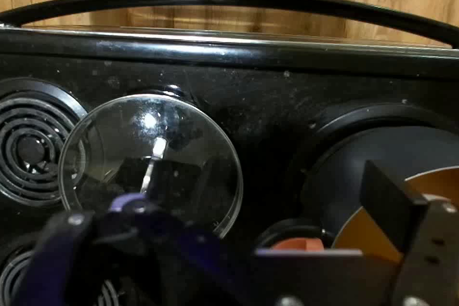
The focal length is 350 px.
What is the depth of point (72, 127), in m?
0.446
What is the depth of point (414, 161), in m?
0.305
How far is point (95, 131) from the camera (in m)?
0.444
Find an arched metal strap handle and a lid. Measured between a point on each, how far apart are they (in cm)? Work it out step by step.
Arched metal strap handle: pixel (428, 28), depth ≈ 44.4 cm
Lid: pixel (148, 147), depth ≈ 44.6 cm
Difference across the image ≈ 38.3 cm
Depth difference = 44.6 - 44.4 = 0.2 cm
Distance = sqrt(difference across the image^2 + depth difference^2) = sqrt(38.3^2 + 0.2^2) = 38.3 cm
